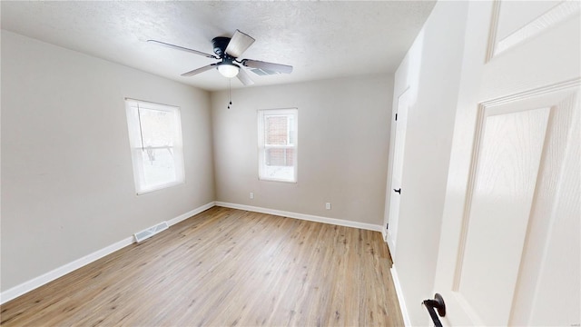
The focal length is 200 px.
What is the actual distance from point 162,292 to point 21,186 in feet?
5.48

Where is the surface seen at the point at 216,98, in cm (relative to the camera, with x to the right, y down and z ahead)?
(-148, -130, 394)

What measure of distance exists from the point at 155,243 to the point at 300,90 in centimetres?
320

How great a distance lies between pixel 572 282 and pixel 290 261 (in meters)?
2.39

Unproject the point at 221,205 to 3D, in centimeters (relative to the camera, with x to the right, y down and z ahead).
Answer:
(-149, 92, 429)

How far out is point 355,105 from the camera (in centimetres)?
307

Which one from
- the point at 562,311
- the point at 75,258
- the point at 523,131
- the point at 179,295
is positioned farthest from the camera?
the point at 75,258

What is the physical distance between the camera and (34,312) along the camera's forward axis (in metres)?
1.69

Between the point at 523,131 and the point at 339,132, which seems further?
the point at 339,132

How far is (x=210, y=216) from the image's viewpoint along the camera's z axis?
376 centimetres

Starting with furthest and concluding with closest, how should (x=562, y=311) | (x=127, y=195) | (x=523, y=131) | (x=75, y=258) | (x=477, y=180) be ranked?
(x=127, y=195) > (x=75, y=258) > (x=477, y=180) > (x=523, y=131) > (x=562, y=311)

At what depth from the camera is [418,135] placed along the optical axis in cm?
158

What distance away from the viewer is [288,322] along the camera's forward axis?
5.34ft

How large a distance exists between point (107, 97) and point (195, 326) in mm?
2740

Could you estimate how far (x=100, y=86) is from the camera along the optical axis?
237 centimetres

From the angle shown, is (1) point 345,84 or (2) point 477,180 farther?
(1) point 345,84

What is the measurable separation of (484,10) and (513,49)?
0.64 feet

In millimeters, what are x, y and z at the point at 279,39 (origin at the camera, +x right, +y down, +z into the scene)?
(-108, -1179, 1875)

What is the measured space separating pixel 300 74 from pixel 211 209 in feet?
10.3

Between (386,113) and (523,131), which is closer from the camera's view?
(523,131)

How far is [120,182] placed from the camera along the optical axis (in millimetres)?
2645

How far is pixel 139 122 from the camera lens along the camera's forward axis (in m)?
2.85

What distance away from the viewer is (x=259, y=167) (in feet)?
12.7
